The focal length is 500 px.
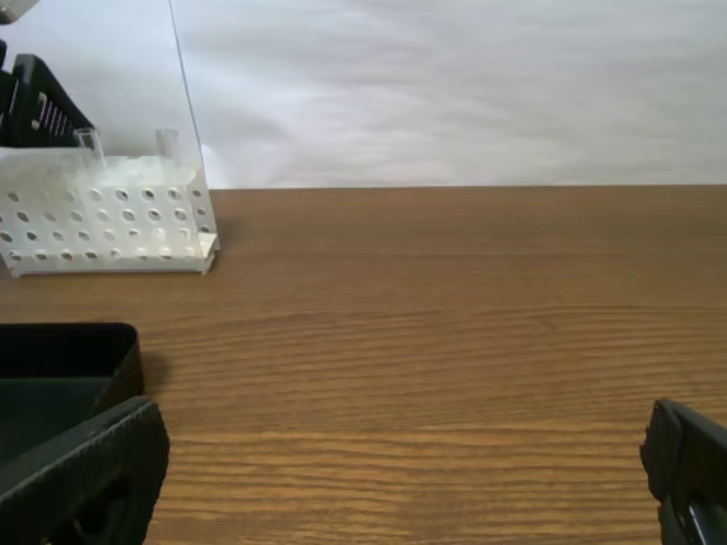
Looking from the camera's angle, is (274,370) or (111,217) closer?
(274,370)

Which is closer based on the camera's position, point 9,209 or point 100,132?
point 9,209

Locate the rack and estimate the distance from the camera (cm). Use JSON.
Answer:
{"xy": [94, 229], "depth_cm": 45.1}

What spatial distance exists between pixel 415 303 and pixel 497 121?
0.285 m

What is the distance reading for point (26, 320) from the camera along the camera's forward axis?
1.379 ft

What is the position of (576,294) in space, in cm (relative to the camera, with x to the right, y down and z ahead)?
(18.7, 1.9, 41.9)

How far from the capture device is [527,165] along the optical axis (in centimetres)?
60.4

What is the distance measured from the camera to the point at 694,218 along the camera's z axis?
0.530 metres

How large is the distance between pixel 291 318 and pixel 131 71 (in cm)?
36.0

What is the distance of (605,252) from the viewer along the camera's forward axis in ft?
1.563

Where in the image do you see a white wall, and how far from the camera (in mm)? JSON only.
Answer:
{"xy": [527, 93], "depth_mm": 557}

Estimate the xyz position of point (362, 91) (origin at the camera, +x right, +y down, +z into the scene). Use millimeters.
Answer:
(0, -206, 567)

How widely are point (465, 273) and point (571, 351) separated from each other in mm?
127

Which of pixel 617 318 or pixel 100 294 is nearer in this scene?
pixel 617 318

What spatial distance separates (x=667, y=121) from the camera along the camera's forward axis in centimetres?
56.7

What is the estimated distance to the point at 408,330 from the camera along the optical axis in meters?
0.387

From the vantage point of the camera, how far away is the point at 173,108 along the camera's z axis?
584 millimetres

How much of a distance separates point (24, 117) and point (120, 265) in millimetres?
147

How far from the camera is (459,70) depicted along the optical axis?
1.798ft
